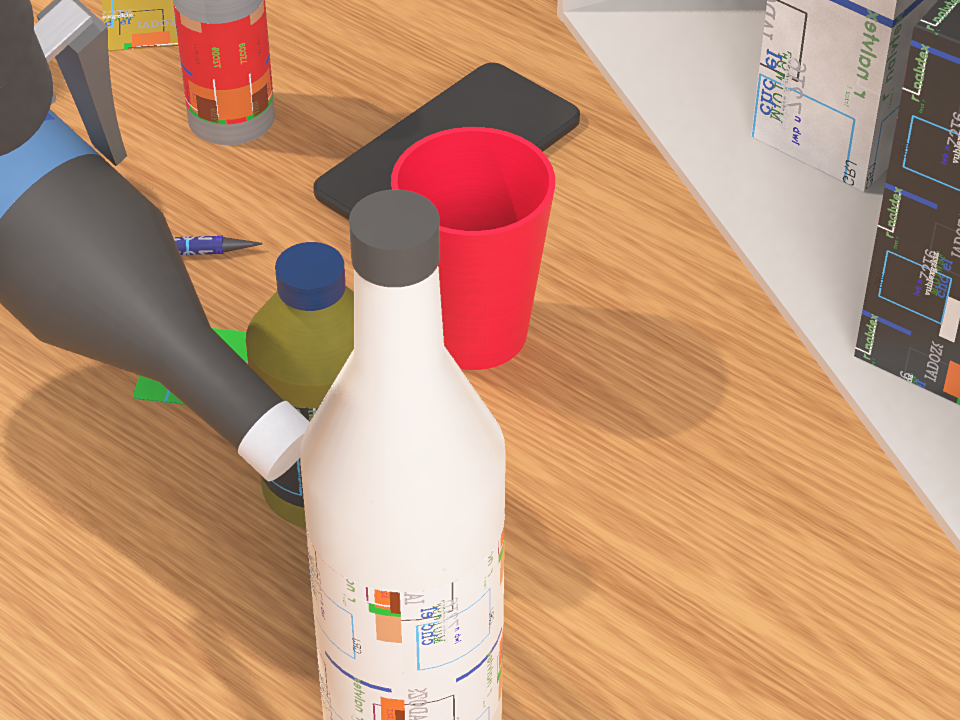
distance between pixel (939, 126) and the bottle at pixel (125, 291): 366 mm
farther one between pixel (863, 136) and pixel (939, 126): Pixel (863, 136)
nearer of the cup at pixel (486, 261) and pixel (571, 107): The cup at pixel (486, 261)
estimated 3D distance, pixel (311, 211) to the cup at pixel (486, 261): 180 mm
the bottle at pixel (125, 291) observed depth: 885 mm
